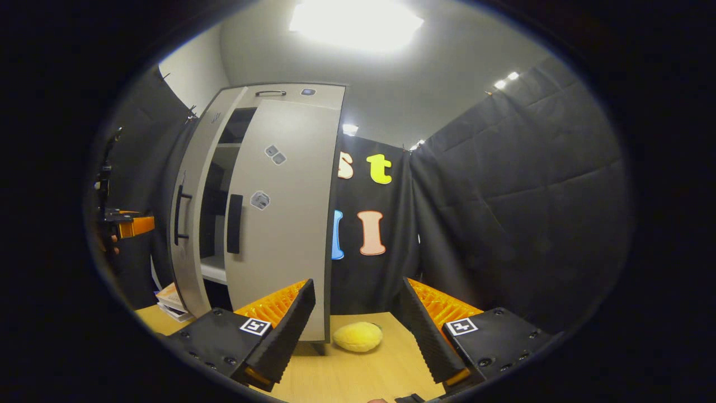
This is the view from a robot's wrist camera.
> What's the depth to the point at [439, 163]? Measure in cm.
Maybe 104.0 cm.
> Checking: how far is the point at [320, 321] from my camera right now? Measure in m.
I'd say 0.407 m.
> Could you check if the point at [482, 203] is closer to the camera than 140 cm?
Yes.
